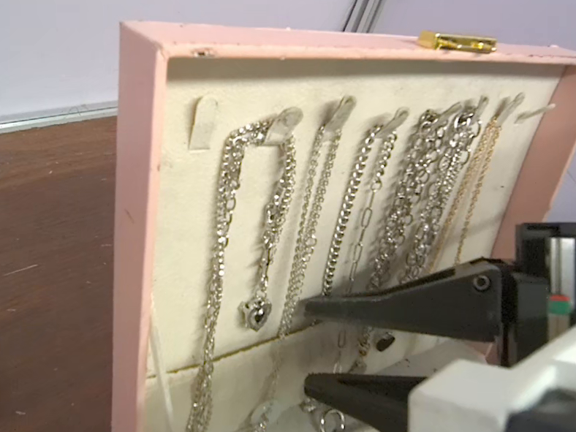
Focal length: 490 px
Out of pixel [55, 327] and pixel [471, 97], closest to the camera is pixel [471, 97].
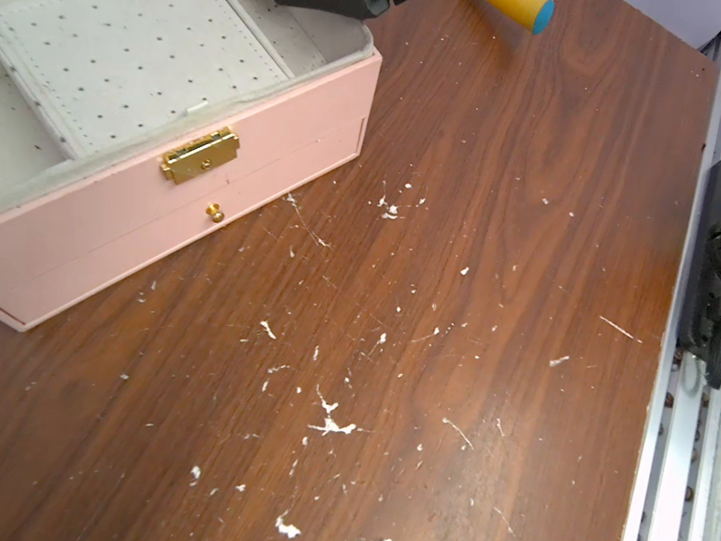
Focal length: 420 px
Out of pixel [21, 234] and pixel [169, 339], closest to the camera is pixel [21, 234].
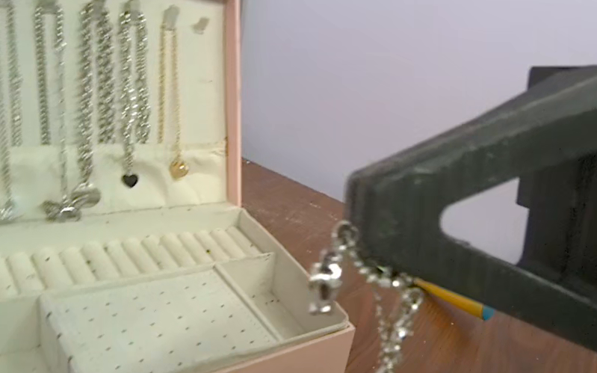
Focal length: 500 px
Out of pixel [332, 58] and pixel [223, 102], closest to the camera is pixel [223, 102].
